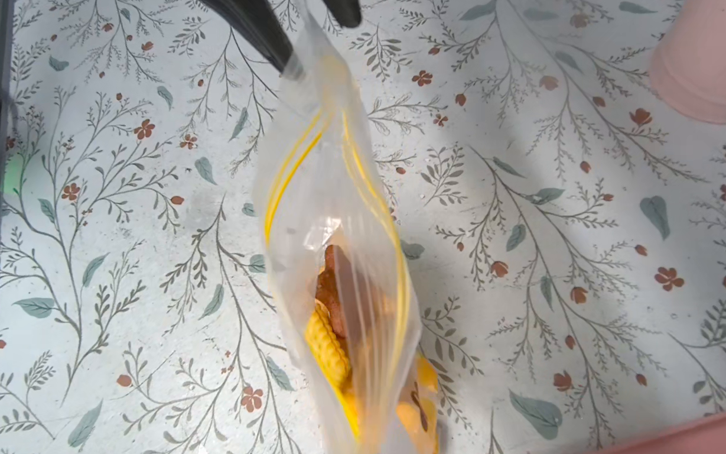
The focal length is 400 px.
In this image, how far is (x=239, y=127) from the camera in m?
0.353

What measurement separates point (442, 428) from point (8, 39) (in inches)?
21.68

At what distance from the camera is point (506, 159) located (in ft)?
1.020

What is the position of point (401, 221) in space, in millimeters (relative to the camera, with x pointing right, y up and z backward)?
(29, 2, -297)

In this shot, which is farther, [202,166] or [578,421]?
[202,166]

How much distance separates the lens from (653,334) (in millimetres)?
242

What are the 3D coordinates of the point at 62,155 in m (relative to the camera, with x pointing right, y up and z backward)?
(-0.262, 0.056, -0.361)

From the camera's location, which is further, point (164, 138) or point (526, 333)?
point (164, 138)

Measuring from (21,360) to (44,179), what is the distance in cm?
14.7

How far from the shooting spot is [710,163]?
28.9 cm

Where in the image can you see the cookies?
[329, 354]

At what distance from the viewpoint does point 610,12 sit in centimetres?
36.5

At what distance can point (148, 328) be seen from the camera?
0.924 ft

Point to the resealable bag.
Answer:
[313,178]

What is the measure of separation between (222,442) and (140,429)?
5.7cm

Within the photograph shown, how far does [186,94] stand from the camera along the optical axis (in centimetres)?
37.7

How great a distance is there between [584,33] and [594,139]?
10.6 centimetres

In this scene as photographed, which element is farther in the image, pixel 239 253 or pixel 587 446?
pixel 239 253

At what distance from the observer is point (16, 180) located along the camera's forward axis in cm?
35.4
